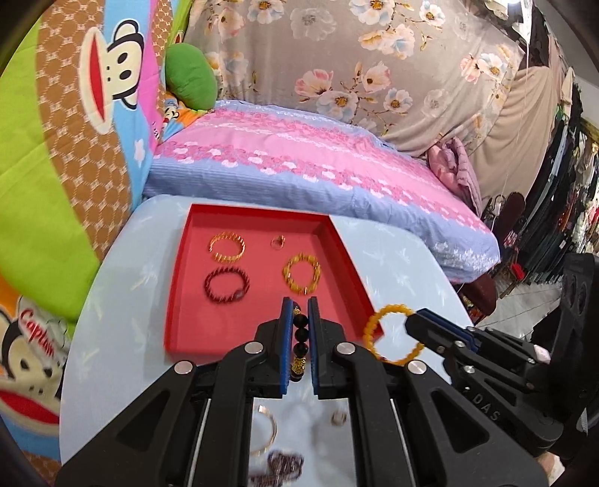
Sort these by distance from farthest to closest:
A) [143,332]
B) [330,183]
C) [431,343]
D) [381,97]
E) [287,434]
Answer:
[381,97]
[330,183]
[143,332]
[287,434]
[431,343]

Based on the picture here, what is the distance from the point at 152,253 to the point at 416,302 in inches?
17.79

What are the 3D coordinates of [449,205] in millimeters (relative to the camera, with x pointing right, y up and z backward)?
(623, 158, -804)

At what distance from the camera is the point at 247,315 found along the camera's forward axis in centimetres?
27.8

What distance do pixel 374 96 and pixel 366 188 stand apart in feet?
2.596

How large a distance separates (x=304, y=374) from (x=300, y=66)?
3.957 feet

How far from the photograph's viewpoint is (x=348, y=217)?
0.519 metres

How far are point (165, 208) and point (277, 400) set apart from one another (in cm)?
37.5

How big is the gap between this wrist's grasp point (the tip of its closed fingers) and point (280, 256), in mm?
246

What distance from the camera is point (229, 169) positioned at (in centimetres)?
47.3

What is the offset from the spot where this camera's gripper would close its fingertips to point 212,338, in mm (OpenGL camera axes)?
(-101, -77, -109)

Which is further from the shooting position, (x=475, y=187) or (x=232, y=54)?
(x=475, y=187)

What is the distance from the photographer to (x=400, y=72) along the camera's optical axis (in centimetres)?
87.2

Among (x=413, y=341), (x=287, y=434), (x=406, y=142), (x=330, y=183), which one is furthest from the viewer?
(x=406, y=142)

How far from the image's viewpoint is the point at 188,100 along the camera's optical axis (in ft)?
2.206

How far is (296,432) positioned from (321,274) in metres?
0.238

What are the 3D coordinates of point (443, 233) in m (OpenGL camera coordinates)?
(0.448, 0.029, -0.617)

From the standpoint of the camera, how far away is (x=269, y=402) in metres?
0.204

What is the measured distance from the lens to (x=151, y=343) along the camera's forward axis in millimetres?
208

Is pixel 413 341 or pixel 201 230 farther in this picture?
pixel 201 230

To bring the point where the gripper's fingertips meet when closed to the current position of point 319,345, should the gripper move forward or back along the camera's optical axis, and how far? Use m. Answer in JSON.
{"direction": "back", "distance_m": 0.053}

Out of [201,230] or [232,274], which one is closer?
[232,274]

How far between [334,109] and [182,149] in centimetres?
91.3

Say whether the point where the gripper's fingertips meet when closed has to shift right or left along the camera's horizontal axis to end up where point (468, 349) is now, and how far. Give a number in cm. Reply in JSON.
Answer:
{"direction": "right", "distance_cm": 10.5}

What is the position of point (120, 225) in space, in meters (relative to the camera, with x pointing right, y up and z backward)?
(-0.310, 0.031, -0.311)

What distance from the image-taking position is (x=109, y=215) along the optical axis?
270 mm

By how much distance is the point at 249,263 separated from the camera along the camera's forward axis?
343mm
